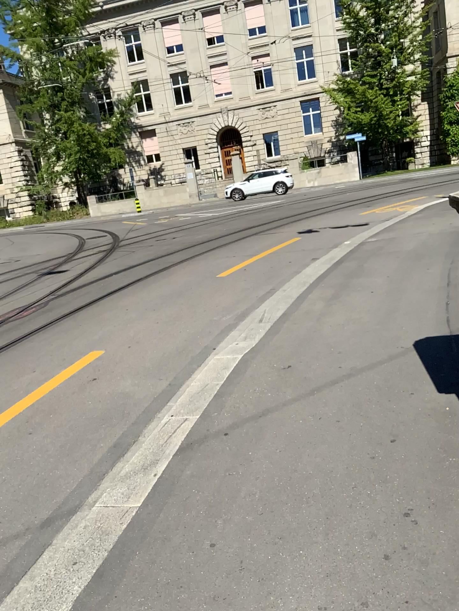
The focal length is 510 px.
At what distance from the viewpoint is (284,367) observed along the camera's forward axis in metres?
3.53

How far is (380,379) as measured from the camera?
122 inches

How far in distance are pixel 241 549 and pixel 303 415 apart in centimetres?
102

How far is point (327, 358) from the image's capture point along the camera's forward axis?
360 centimetres

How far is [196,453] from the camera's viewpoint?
8.69 ft

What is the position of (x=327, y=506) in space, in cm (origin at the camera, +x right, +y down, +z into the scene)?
(39, 82, 207)

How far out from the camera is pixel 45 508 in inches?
100

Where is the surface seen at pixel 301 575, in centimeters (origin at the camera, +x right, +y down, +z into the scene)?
(24, 93, 175)

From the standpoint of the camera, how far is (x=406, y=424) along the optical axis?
2.53 meters

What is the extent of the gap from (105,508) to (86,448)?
70cm

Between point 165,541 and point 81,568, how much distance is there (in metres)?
0.33

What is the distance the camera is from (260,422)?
2832 mm

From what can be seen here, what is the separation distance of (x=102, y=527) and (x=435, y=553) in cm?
134

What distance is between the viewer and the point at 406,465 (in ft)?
7.28

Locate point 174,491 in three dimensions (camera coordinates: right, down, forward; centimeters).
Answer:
(-26, 87, 235)

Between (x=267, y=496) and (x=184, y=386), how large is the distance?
1364mm

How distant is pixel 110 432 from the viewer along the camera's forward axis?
3.08 metres
